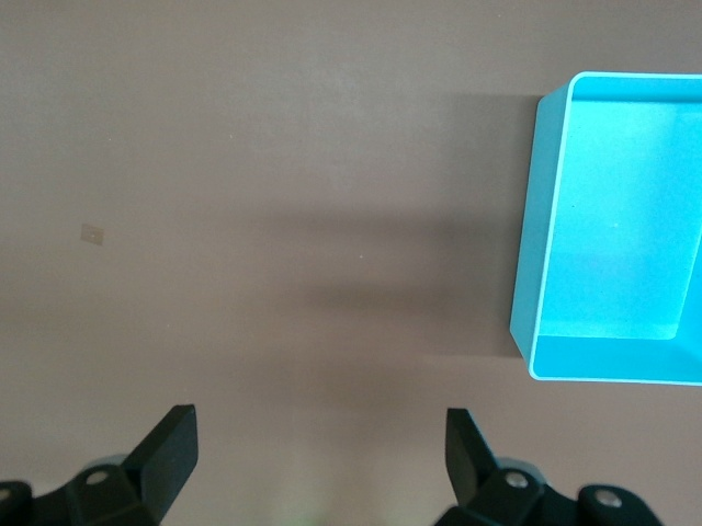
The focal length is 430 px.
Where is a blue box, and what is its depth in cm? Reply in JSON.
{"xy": [608, 304], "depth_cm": 54.9}
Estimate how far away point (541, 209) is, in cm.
46.0
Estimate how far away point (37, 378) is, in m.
0.612
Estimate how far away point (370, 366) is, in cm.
58.7
